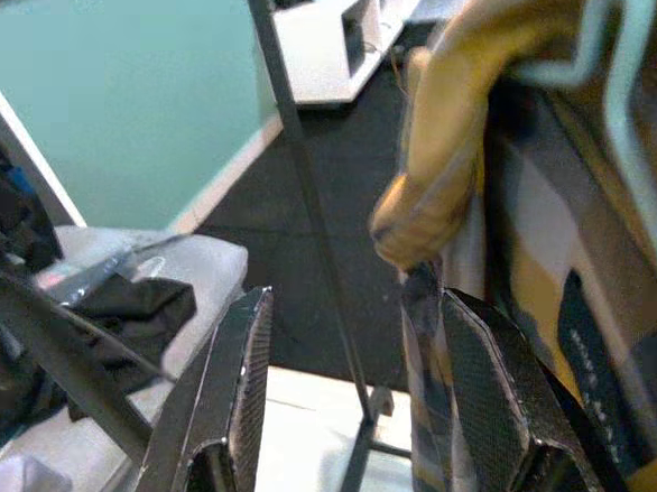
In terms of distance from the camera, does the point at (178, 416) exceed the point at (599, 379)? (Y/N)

N

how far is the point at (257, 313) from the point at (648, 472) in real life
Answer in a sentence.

The distance of the point at (648, 472) from the point at (257, 313) is about 0.078 metres.

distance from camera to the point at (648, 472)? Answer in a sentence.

The distance from the camera to the point at (648, 472) is 0.082 metres.

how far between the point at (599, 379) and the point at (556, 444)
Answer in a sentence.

A string stretched from the point at (599, 379) to the point at (556, 444) would measure 0.037 metres.

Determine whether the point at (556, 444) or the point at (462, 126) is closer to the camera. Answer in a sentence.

Between the point at (556, 444) and the point at (462, 126), the one more in the foreground is the point at (556, 444).

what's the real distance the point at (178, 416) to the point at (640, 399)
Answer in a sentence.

The estimated distance from the point at (640, 399) to the point at (178, 416) is 0.083 metres.

